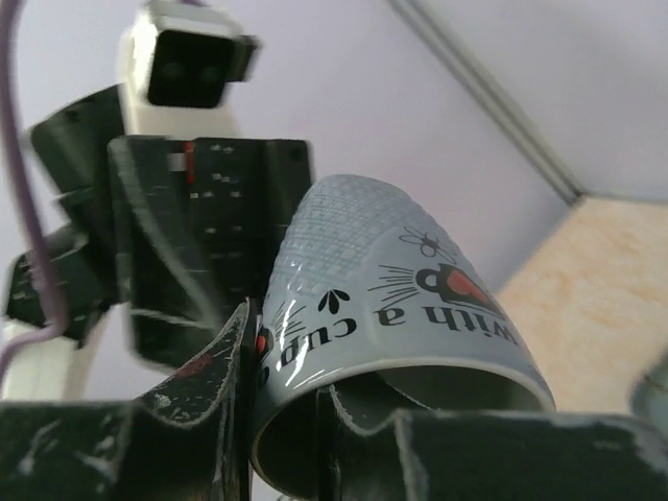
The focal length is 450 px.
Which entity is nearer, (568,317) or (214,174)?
(214,174)

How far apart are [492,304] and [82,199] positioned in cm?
26.0

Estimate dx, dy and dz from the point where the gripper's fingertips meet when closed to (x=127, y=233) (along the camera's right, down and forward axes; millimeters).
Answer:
(-74, -29, 42)

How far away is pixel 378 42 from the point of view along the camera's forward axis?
0.701 m

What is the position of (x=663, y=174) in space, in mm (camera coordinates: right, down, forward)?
(444, -102, 646)

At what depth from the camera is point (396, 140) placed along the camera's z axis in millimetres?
740

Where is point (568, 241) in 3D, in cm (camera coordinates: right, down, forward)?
(36.8, -1.4, 74.3)

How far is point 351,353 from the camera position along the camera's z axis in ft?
0.277

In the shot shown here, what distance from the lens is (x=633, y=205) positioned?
2.285 ft

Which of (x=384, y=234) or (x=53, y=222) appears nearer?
(x=384, y=234)

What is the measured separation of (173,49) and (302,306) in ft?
0.506

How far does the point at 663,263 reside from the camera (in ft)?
1.943

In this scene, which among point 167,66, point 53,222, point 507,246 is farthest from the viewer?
point 507,246

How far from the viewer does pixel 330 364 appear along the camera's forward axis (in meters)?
0.085

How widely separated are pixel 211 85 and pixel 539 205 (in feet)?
2.430

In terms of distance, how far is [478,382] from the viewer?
0.117 meters

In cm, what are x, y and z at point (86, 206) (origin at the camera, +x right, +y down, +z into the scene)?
(-15.8, -2.8, 27.4)

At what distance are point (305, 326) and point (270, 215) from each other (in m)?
0.137

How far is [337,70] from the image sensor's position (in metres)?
0.694

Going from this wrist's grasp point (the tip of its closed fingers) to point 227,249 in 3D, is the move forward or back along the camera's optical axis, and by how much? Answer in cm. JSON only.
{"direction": "forward", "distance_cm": 7.5}

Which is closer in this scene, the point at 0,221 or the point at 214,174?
the point at 214,174

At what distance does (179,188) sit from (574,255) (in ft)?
2.226

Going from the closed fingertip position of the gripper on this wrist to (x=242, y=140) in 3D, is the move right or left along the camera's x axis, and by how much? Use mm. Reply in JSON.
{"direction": "left", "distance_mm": 30}

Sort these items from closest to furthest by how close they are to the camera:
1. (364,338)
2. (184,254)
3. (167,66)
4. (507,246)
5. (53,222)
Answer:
(364,338), (184,254), (167,66), (53,222), (507,246)

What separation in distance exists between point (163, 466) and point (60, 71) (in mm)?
730

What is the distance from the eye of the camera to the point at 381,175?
0.746m

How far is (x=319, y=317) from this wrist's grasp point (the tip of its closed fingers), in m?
0.054
